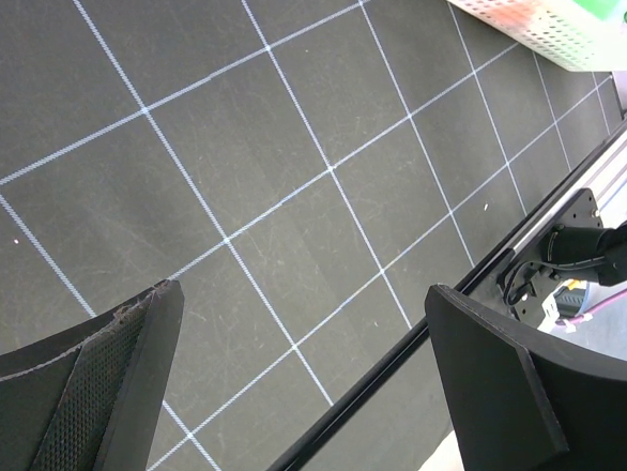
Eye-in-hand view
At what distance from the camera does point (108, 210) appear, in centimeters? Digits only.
28.2
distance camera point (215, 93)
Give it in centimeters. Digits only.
31.3
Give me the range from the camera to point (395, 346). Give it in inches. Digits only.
16.1
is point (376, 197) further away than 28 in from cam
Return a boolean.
false
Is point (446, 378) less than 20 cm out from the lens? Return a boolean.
true
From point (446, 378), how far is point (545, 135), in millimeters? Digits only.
476
